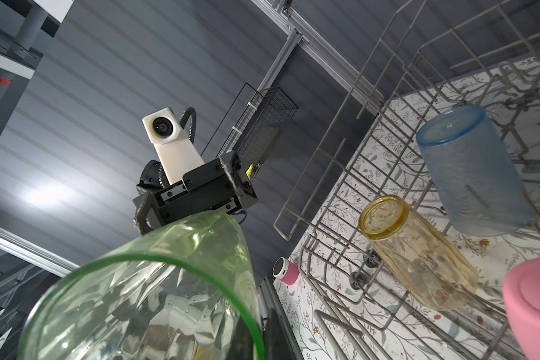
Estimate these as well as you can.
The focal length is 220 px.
<question>ok so the short pink cylinder near 285,269 and the blue cup, which one is further away from the camera in this shot</question>
<answer>The short pink cylinder.</answer>
<question>Along its longest axis, how long is the blue cup? No need to be exact.</question>
<answer>Approximately 15 cm.</answer>
<question>How far does the blue cup near 475,176 sit from the short pink cylinder near 285,269? No need to be exact.</question>
<answer>Approximately 50 cm.</answer>
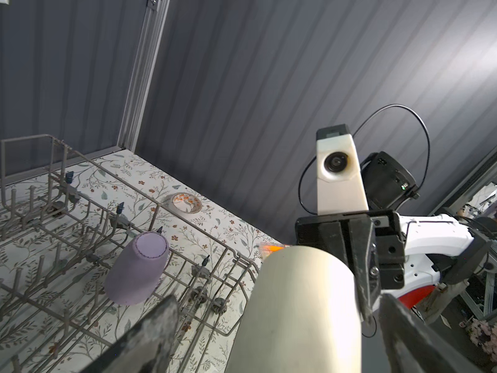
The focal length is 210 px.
<question>How far does the dish rack near 51,299 sit from the lavender cup near 136,271? No need to be exact.</question>
<answer>Approximately 16 cm.</answer>
